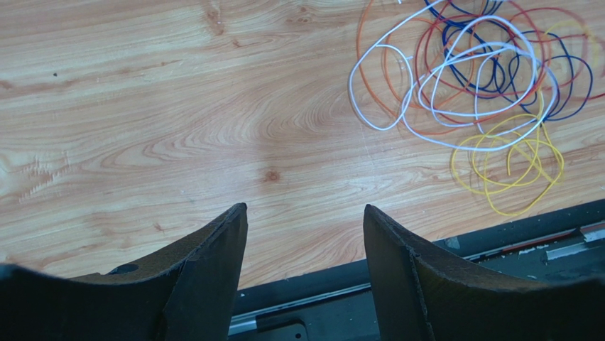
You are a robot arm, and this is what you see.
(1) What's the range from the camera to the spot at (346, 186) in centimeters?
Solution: Approximately 34.1 cm.
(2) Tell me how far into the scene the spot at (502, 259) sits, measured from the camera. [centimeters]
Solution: Approximately 37.1 cm.
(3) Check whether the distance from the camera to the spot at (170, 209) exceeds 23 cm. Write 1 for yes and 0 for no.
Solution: 1
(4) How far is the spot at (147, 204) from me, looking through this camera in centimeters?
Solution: Depth: 31.9 cm.
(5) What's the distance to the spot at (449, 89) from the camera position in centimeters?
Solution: Around 34.4 cm.
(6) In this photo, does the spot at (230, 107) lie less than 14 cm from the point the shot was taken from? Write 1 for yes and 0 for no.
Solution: 0
